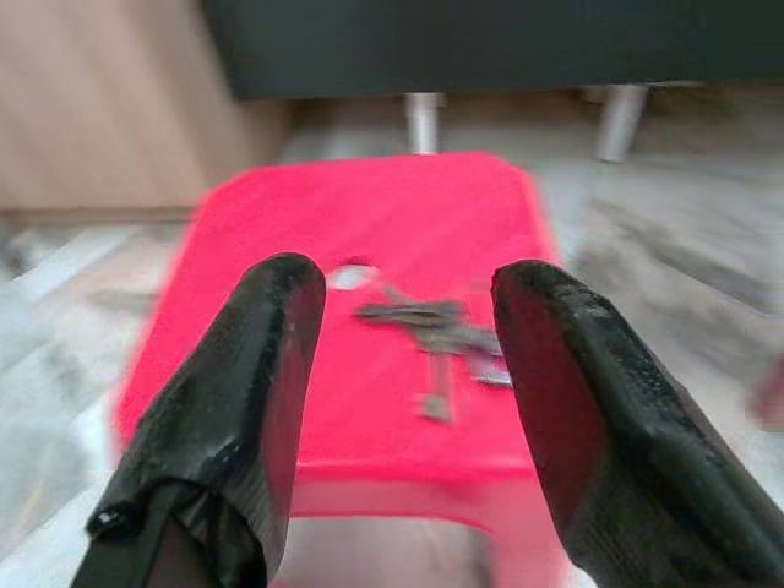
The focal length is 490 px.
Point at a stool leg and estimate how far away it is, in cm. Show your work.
Pixel: (625, 103)
Endpoints: (602, 117), (636, 126)
Apparent size = √((636 - 602)² + (126 - 117)²) = 35 px
Physical size ≈ 6.8 cm
Depth = focal length · physical size / apparent size = 490 · 6.8 / 35 = 95.2 cm
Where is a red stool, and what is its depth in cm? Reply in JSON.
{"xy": [436, 221], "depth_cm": 35.1}
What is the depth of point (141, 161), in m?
0.916
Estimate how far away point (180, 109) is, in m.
0.832
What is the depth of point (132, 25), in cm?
74.5
